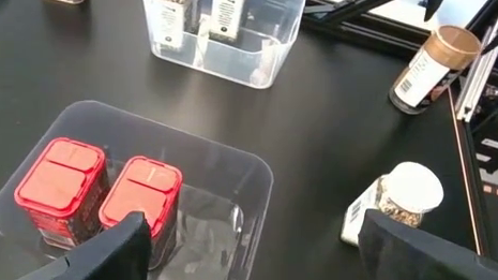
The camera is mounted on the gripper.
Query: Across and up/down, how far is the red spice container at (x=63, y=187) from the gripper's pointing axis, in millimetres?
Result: Left: 131 millimetres, down: 47 millimetres
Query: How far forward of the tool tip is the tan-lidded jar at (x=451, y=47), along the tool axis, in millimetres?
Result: About 344 millimetres
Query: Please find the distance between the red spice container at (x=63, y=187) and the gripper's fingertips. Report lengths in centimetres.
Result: About 20.0 centimetres
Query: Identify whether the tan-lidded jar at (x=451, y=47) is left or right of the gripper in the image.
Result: Right
